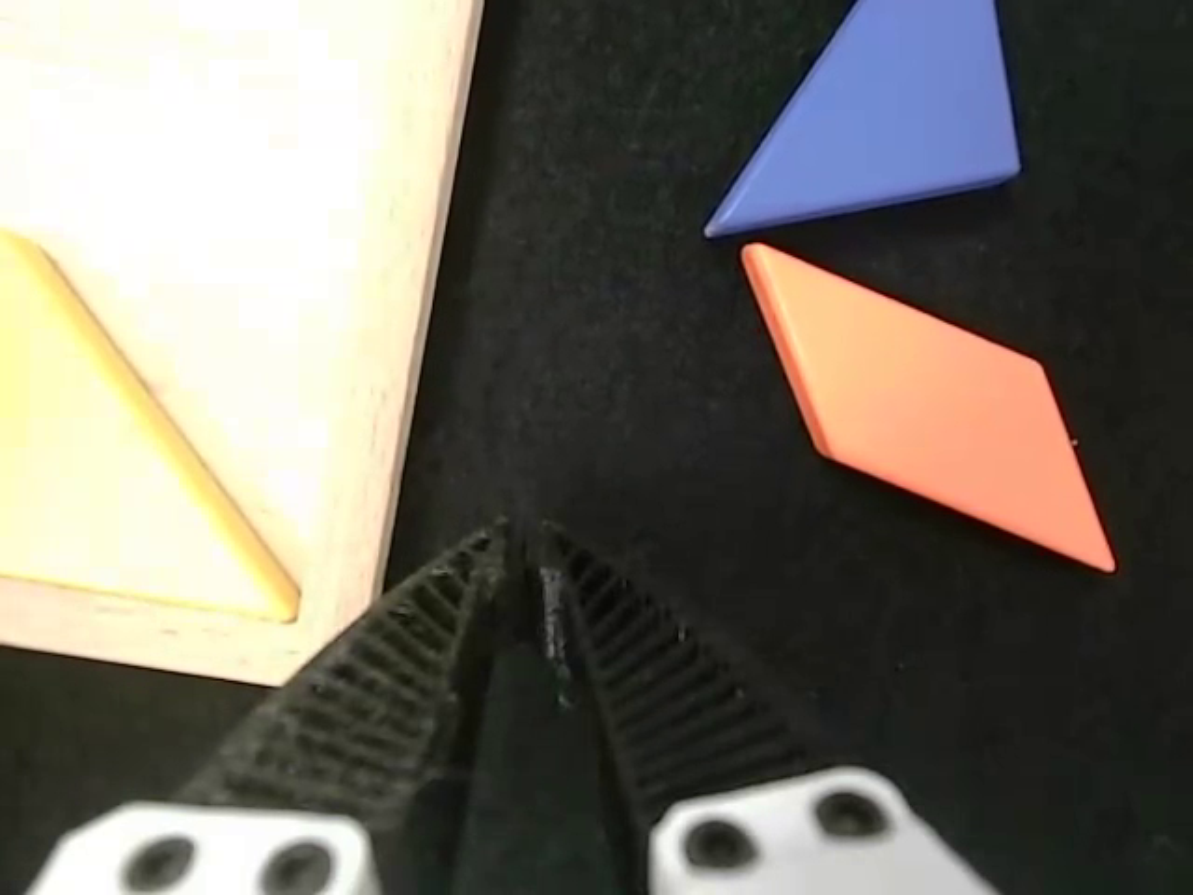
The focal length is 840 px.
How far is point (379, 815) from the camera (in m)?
0.078
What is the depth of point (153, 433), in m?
0.130
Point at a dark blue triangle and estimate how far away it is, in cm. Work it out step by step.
Pixel: (886, 122)
Edge pixels: (835, 35), (866, 207)
Span in the image = √((866 - 835)² + (207 - 35)²) = 175 px
True span ≈ 2.6 cm
Depth = focal length × true span / span in the image = 840 × 2.6 / 175 = 12.5 cm
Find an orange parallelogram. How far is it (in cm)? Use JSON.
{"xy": [927, 403], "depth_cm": 13.2}
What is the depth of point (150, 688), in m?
0.135
